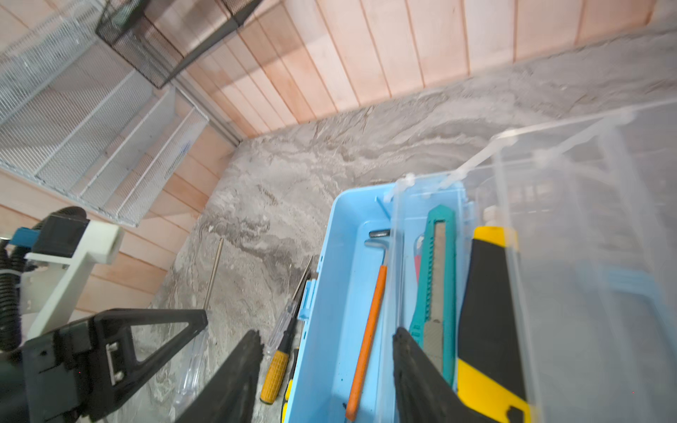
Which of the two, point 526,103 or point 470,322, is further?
point 526,103

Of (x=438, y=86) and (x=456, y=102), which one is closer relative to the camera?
(x=456, y=102)

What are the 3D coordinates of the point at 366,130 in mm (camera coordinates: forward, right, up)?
(480, 91, 147)

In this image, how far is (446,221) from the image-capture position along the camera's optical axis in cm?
21.4

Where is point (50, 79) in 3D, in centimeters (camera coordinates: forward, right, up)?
(48.3, -55.4, 24.7)

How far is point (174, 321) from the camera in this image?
212mm

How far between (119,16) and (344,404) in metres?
0.685

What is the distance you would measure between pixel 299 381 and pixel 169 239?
64.7cm

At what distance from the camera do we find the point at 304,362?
24.2 centimetres

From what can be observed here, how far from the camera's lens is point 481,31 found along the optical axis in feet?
1.252

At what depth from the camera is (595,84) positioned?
290 mm

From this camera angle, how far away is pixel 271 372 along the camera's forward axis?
12.10 inches

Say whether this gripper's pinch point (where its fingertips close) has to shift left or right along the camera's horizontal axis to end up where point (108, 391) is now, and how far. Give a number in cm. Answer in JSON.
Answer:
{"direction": "left", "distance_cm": 15.5}

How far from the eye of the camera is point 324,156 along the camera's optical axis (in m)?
0.514

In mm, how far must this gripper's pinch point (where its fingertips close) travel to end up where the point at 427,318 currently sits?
128

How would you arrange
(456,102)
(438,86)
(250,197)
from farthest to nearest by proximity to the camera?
(250,197), (438,86), (456,102)

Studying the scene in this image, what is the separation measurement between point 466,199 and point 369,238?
0.486ft

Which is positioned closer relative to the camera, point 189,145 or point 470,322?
point 470,322

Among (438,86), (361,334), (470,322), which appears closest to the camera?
(470,322)

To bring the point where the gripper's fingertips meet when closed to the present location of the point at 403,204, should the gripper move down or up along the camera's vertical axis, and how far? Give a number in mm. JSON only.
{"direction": "up", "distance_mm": 54}

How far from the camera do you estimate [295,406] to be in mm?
226

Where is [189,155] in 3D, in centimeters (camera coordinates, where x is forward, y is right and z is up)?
(74.8, -41.9, 15.5)

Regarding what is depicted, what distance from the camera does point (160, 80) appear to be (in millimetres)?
554

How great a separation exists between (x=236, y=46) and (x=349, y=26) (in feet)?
0.941

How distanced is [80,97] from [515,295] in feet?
2.731

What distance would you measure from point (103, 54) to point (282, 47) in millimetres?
436

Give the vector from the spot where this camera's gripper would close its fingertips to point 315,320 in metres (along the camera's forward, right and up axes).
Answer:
(0.168, -0.006, -0.067)
